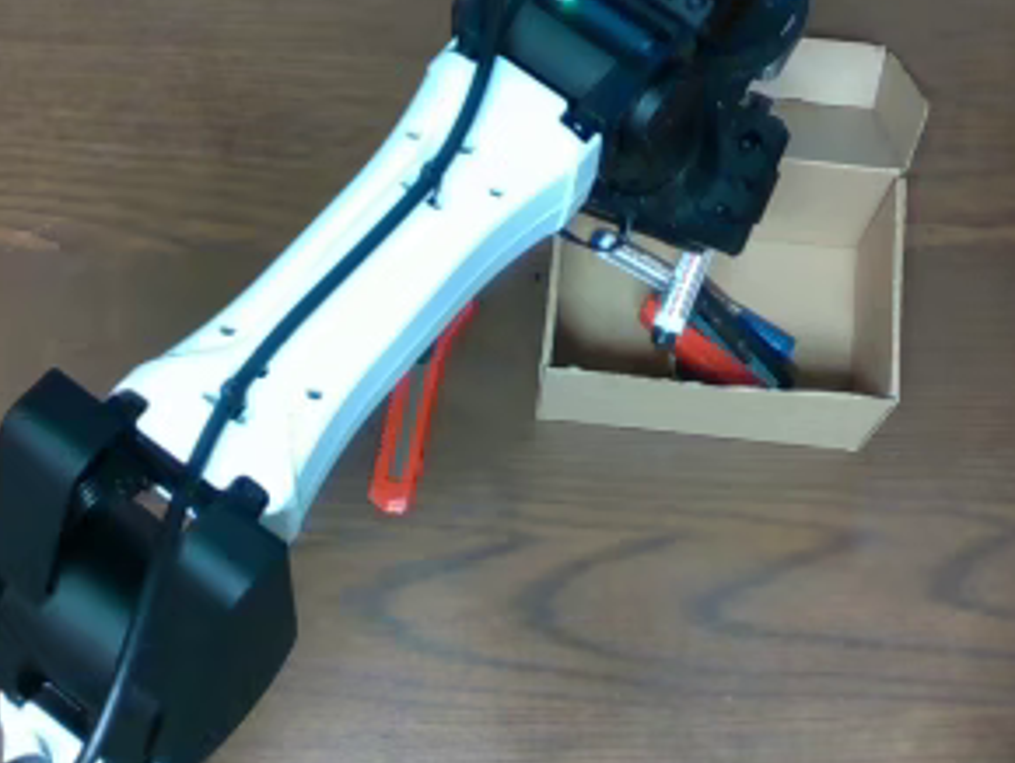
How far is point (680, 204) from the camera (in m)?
0.70
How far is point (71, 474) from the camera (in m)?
0.46
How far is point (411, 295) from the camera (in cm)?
49.9
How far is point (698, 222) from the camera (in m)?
0.71
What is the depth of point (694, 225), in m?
0.71
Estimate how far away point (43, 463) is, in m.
0.46
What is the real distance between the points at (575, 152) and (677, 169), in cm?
15.2
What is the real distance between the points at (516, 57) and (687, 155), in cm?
15.3
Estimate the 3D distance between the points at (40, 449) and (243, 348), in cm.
6.6
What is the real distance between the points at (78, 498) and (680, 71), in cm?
25.0
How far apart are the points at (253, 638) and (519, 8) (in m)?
0.23
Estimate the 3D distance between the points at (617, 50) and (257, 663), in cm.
23.5
